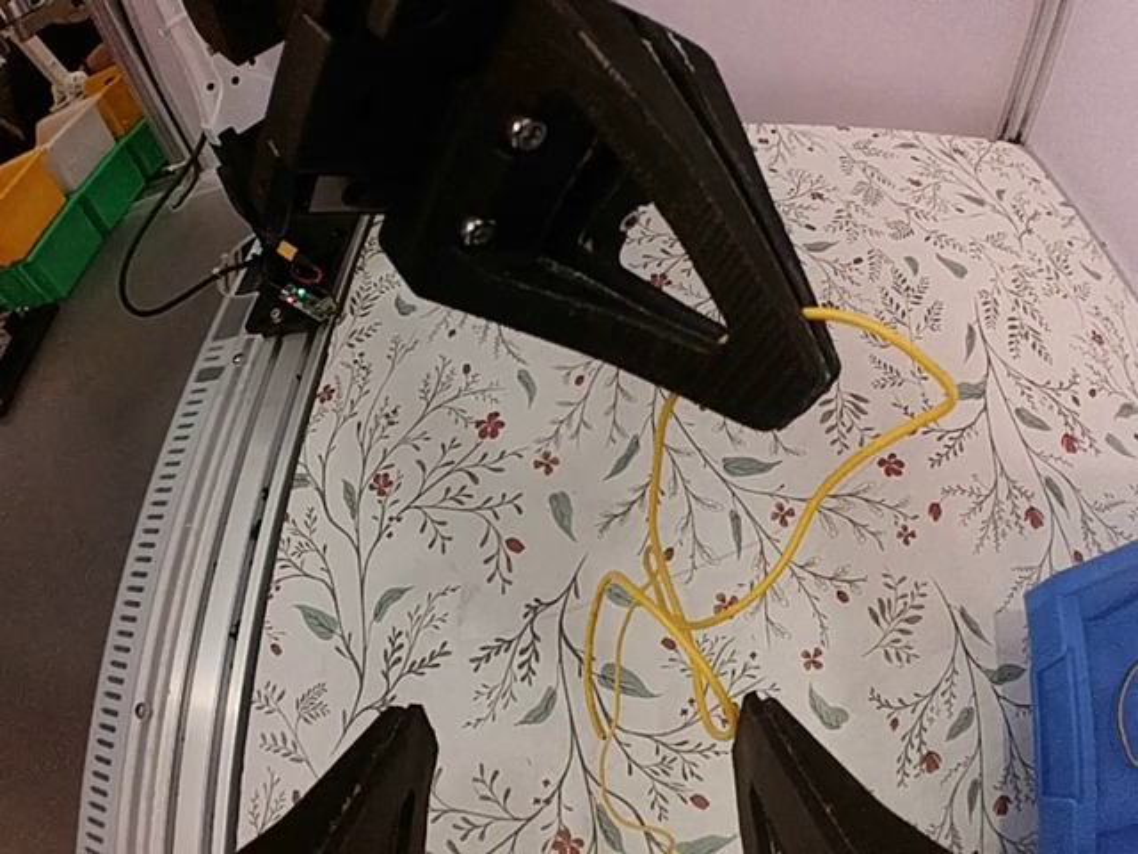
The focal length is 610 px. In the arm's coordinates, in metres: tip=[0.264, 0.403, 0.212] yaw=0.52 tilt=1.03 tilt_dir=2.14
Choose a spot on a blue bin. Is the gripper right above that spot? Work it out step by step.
Blue bin: at (1080, 612)
Where the gripper would land: (613, 764)
Gap right in the image ≈ 0.232 m
Gap up in the image ≈ 0.029 m
Image right, in the arm's axes = (cos(yaw), sin(yaw)) = (cos(0.52), sin(0.52)) = (0.868, 0.497)
Image up, in the arm's axes = (-sin(yaw), cos(yaw)) = (-0.497, 0.868)
Move = gap right × image right + gap up × image up = 0.232 × (0.868, 0.497) + 0.029 × (-0.497, 0.868) = (0.187, 0.140) m
Target = tip + move = (0.264, 0.403) + (0.187, 0.140) = (0.451, 0.543) m
Distance to move = √(0.187² + 0.140²) = 0.234 m
Lined up (within 0.02 m)? 0.234 ≥ 0.02, so no
